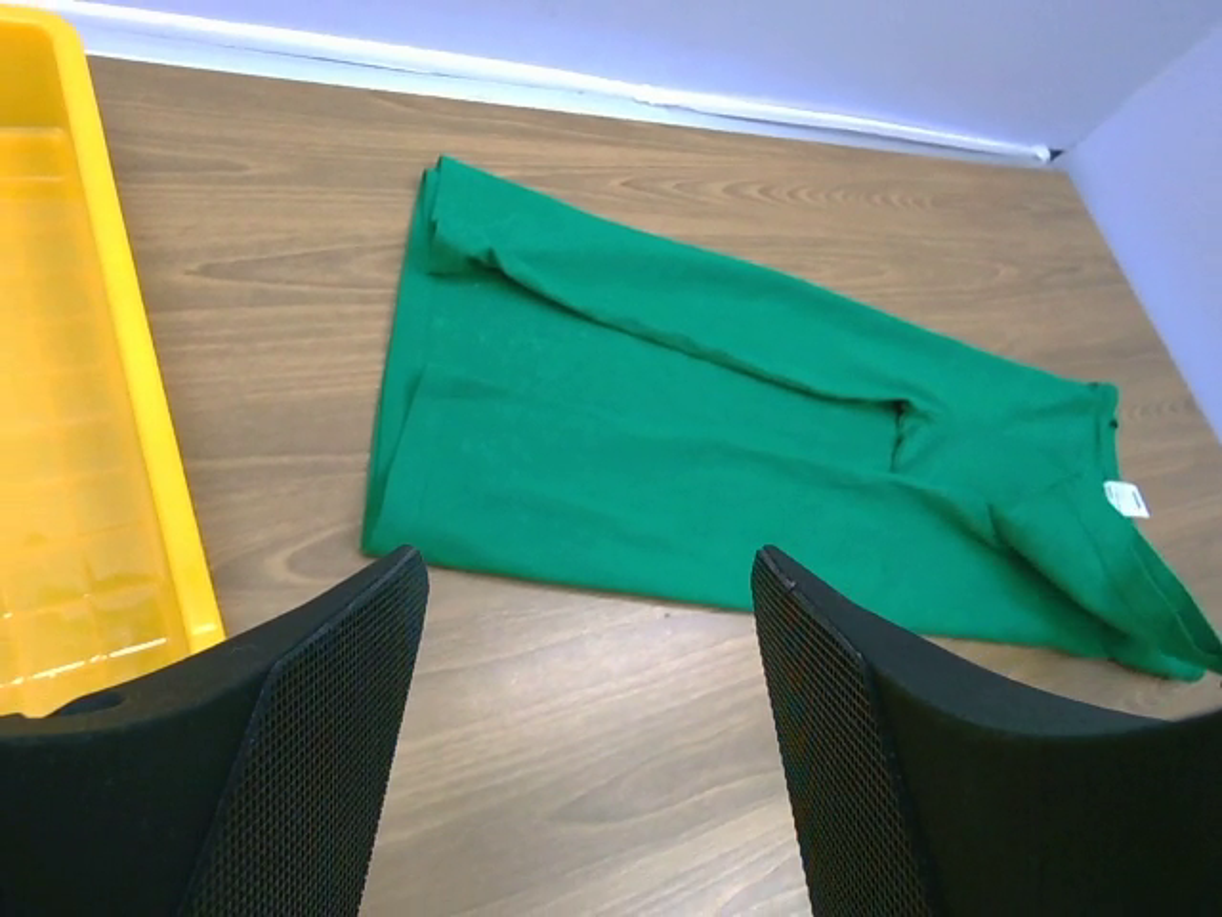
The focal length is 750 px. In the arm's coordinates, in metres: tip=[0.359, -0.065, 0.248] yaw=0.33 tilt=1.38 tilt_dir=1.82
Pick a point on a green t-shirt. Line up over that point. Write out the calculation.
Green t-shirt: at (621, 409)
Spot straight below the gripper: (412, 720)
Offset right in the image ≈ 0.103 m
Offset up in the image ≈ 0.188 m
Image right, in the arm's axes = (cos(yaw), sin(yaw)) = (cos(0.33), sin(0.33)) = (0.946, 0.324)
Image up, in the arm's axes = (-sin(yaw), cos(yaw)) = (-0.324, 0.946)
Move = offset right × image right + offset up × image up = 0.103 × (0.946, 0.324) + 0.188 × (-0.324, 0.946) = (0.037, 0.211) m
Target = tip + move = (0.359, -0.065) + (0.037, 0.211) = (0.396, 0.146) m
Length of the move = √(0.037² + 0.211²) = 0.214 m
Lined up to begin with (within 0.02 m)? 0.214 ≥ 0.02, so no
